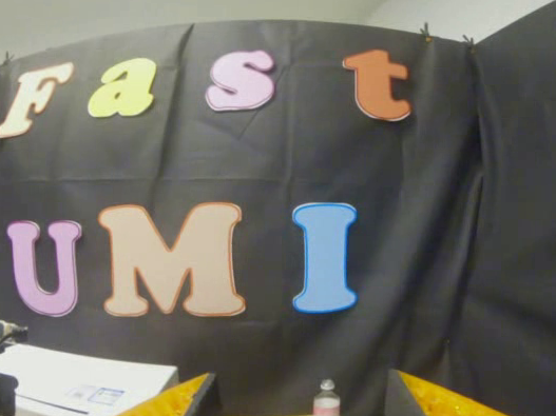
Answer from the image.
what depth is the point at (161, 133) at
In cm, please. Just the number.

87.0

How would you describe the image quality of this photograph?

Adequately lit, slightly soft, with wide-angle distortion

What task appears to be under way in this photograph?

Possibly approaching a small bottle

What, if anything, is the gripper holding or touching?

Nothing visible

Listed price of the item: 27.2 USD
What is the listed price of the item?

The listed price of the item is 27.2 USD.

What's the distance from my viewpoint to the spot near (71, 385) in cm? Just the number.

44.7

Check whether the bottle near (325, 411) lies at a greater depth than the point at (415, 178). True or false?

False

